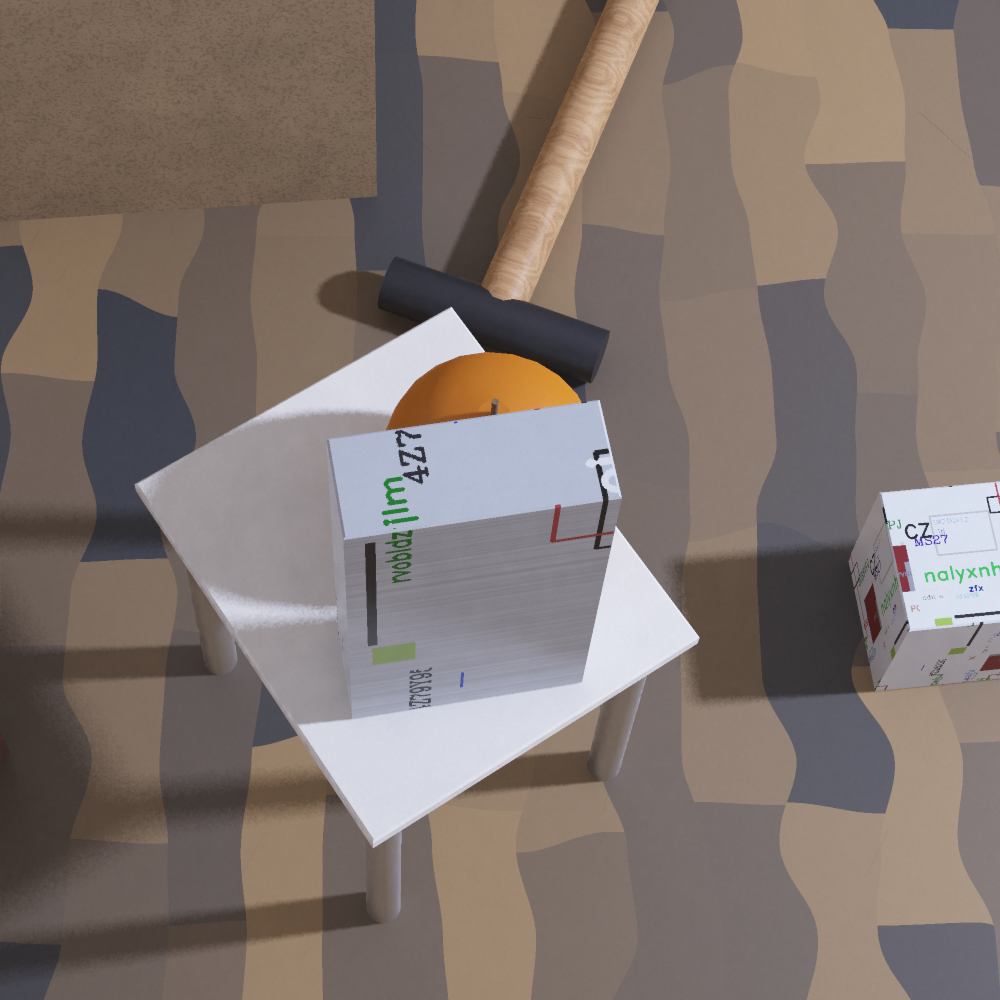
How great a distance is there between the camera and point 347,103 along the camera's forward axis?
1058 mm

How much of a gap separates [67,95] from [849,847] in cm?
49.0

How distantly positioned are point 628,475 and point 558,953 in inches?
9.16

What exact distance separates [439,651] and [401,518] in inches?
4.29

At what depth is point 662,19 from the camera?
46.72 inches

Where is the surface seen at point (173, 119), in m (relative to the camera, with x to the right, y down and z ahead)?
(-0.153, -0.178, 1.055)

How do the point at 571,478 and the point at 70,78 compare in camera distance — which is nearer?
the point at 571,478

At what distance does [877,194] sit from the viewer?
1.146 metres

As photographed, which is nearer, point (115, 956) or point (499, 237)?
point (115, 956)

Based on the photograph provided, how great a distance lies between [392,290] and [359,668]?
0.337 metres

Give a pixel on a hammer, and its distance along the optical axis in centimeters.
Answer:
(537,222), 110.1 centimeters

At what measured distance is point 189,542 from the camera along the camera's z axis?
860mm

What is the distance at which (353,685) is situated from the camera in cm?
80.1

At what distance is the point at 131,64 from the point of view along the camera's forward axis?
1.013 m

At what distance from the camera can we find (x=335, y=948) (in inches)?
38.25

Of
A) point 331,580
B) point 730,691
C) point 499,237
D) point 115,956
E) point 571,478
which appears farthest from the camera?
point 499,237

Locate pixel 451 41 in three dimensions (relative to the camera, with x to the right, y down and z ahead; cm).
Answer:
(-2.5, -23.9, 117.5)

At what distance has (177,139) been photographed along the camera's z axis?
1.070 m
